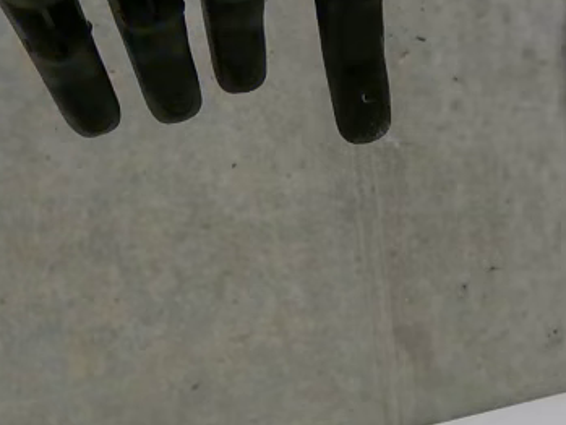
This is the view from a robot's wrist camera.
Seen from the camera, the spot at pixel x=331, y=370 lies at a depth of 68 cm.
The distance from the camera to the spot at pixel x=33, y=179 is 62 cm.
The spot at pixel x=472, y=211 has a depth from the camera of 70 cm.
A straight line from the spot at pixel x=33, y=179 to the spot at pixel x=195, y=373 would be 24 cm long.
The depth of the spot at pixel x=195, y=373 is 65 cm.
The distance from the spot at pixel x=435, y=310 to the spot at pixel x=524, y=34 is 32 cm.
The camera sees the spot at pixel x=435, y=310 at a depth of 69 cm.
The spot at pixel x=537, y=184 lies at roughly 71 cm from the camera.
